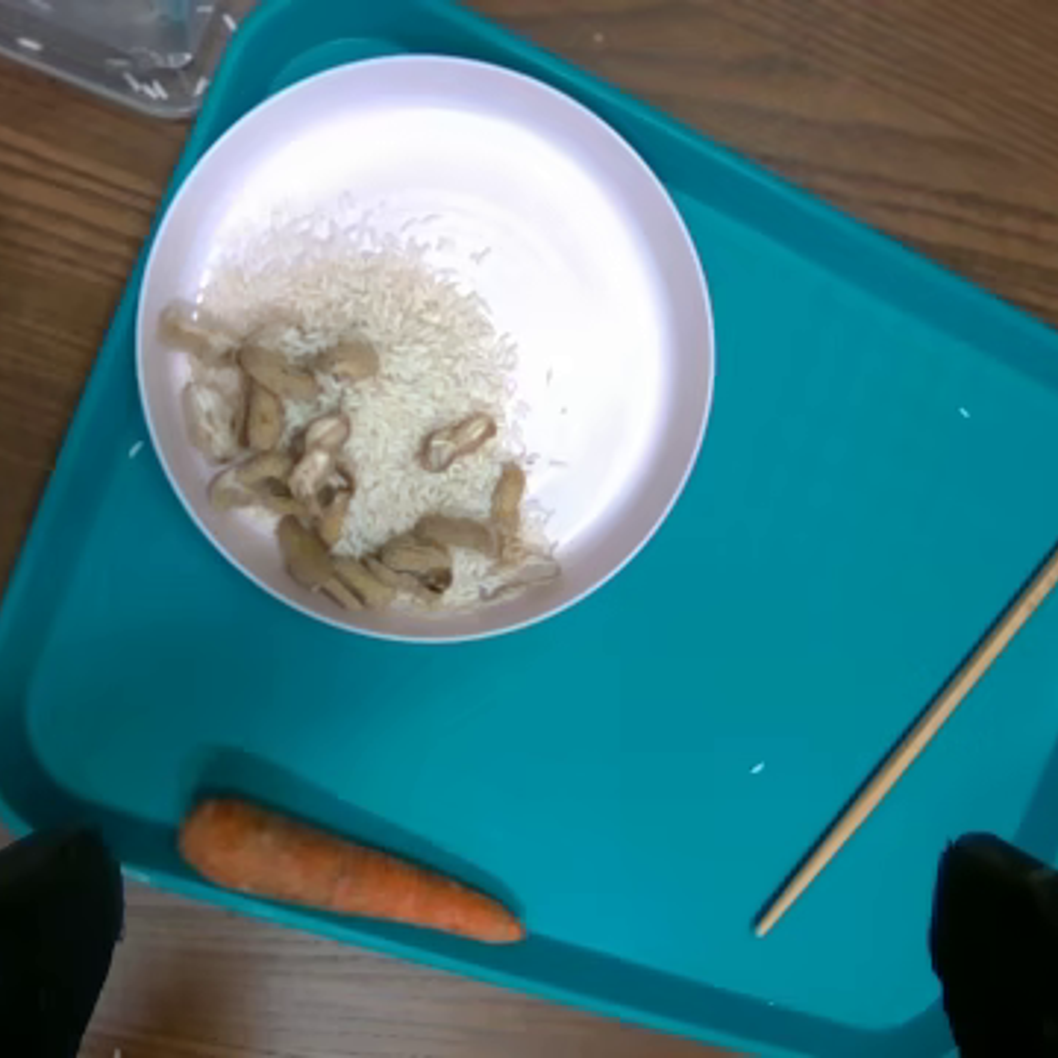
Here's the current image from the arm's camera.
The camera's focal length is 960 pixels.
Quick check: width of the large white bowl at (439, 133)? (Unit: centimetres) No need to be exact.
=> about 19cm
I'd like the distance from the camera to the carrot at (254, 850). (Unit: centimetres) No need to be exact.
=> about 31cm
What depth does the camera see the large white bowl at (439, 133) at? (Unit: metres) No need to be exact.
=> about 0.31m
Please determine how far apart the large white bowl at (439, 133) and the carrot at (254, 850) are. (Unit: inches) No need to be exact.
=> about 9in
